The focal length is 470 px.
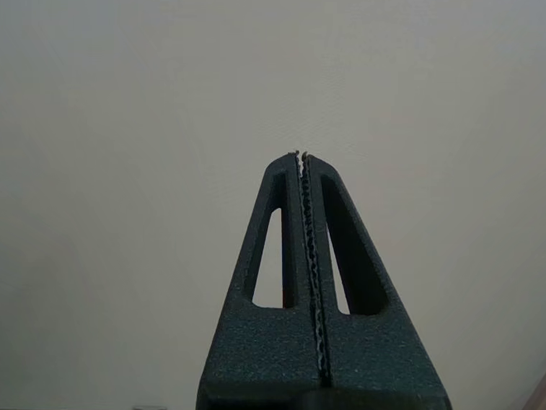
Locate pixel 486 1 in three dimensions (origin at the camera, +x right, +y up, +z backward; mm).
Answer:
(177, 169, -389)

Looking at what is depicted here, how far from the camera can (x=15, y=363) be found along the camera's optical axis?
0.68 meters

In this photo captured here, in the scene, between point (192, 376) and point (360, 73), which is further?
point (192, 376)

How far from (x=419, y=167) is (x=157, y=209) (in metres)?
0.28

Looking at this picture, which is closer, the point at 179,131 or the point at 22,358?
the point at 179,131

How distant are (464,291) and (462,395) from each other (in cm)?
24.1

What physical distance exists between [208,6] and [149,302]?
378mm

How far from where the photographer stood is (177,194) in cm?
49.9

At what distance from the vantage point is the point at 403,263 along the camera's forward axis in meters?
0.57

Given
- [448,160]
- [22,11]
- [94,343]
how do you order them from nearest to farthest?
[22,11], [448,160], [94,343]

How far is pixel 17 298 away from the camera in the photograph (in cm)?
59.3

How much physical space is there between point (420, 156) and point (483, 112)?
0.232 feet

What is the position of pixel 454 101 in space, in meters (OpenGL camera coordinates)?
(0.169, 0.097, -0.443)

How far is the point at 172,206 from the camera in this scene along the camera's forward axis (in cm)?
50.9

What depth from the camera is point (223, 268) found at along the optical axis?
56.5 centimetres

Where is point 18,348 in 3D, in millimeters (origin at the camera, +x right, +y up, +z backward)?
(-365, -205, -656)

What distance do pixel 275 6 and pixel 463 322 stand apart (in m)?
0.48

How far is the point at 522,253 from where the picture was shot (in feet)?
1.84

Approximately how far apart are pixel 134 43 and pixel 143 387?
537 mm

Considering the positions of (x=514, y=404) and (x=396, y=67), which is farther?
(x=514, y=404)

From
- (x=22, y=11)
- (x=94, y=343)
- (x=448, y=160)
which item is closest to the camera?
(x=22, y=11)

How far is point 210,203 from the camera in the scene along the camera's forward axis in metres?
0.51

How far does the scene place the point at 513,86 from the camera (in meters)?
0.43
